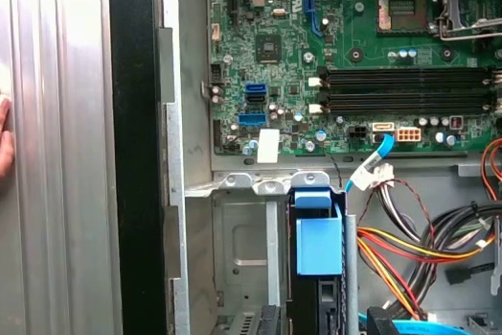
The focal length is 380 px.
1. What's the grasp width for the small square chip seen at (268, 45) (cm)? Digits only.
2.0
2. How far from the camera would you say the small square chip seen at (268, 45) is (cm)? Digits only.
30.6
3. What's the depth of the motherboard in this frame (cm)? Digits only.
30.8
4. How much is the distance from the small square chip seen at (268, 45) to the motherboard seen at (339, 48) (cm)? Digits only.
5.8
